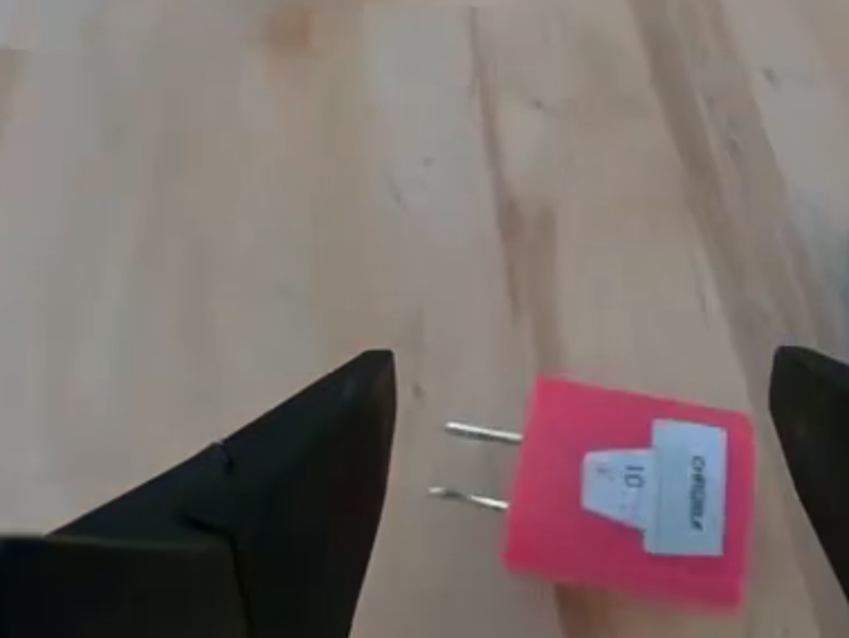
In the left-right direction, the small red plug adapter at (632, 493) is displaced from the claw by 0.9 centimetres to the right.
